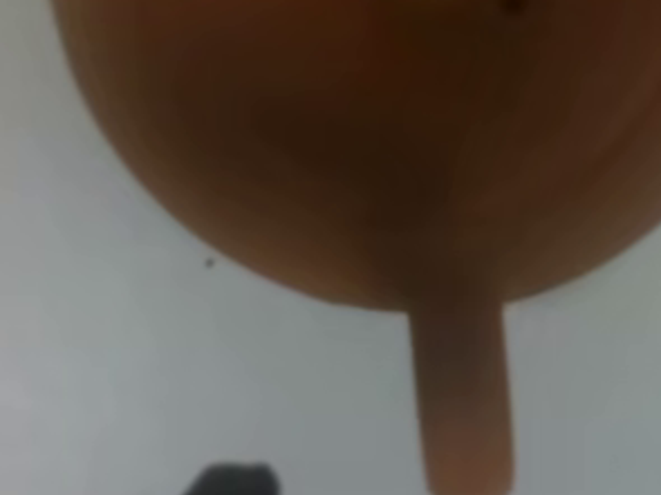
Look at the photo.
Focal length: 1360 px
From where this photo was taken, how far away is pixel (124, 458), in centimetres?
Its depth is about 23.4 cm.

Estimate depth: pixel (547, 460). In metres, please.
I'd estimate 0.230 m.

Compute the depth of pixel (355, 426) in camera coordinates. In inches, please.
Pixel (355, 426) sits about 9.1 in away.

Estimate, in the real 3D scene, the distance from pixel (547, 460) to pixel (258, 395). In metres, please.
Straight line: 0.050 m.

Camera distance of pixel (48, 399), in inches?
About 9.1 in.

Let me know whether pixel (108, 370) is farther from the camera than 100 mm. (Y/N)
Y

